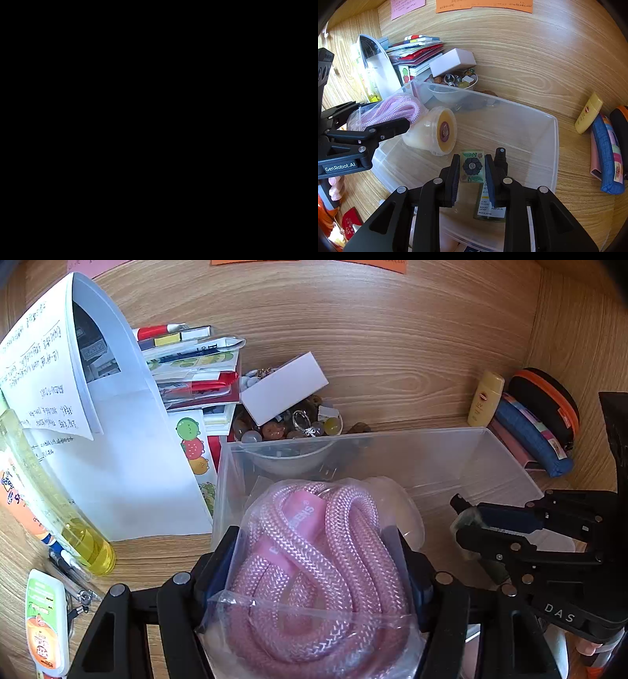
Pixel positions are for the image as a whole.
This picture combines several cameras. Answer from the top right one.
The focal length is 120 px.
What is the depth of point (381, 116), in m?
0.106
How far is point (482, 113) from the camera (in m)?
0.185
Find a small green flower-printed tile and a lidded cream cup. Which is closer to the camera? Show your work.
Small green flower-printed tile: pixel (472, 166), depth ≈ 11.3 cm
Lidded cream cup: pixel (434, 133), depth ≈ 13.6 cm
Comparison: 11.3 < 13.6
Answer: small green flower-printed tile
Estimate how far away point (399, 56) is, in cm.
15.9
